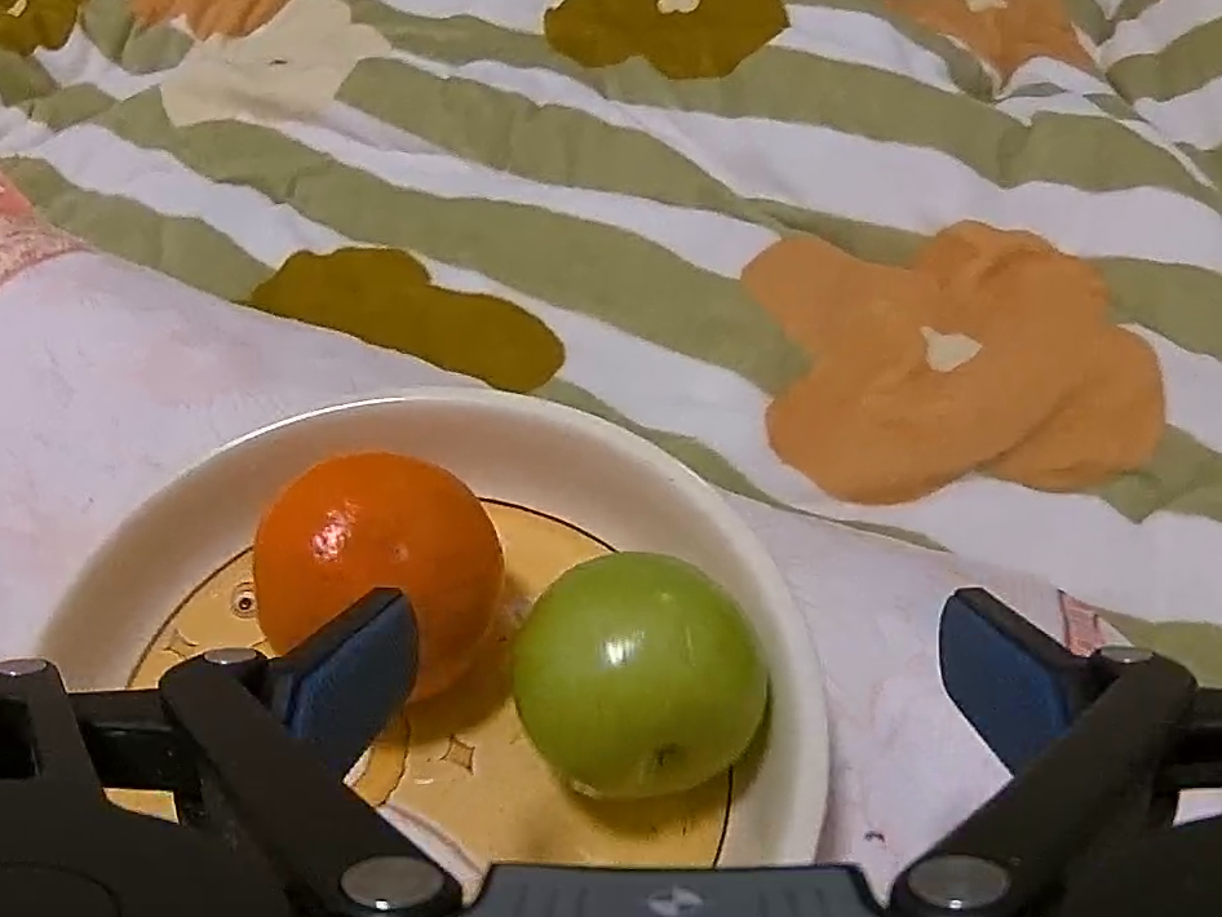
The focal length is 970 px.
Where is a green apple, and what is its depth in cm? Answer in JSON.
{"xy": [640, 667], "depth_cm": 18.6}
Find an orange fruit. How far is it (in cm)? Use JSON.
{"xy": [352, 527], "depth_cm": 20.9}
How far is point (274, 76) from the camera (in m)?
0.839
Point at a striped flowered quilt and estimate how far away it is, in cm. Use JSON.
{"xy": [1084, 282], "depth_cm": 60.2}
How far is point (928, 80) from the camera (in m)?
0.719
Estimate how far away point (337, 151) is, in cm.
77.9
